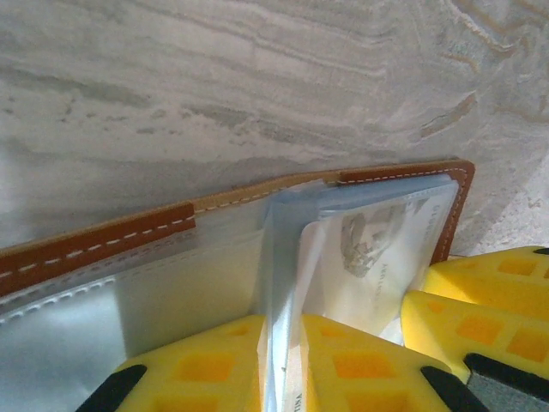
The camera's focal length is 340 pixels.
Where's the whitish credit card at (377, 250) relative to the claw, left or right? right
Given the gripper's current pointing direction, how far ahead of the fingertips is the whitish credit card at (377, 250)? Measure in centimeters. 1.4
